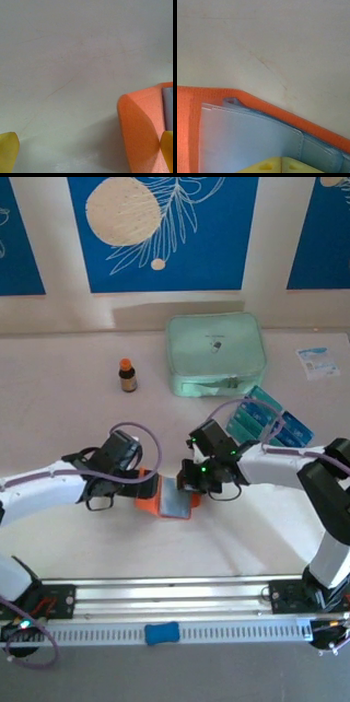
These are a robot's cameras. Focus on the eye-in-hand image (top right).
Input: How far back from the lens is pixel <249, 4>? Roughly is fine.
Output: 9 centimeters.
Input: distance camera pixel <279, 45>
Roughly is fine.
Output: 9 centimeters.
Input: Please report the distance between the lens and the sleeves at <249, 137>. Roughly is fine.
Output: 10 centimeters.
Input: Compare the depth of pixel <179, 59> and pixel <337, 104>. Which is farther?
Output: Pixel <179, 59>.
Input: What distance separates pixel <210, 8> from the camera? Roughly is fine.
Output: 11 centimeters.
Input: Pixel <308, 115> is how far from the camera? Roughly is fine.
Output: 8 centimeters.
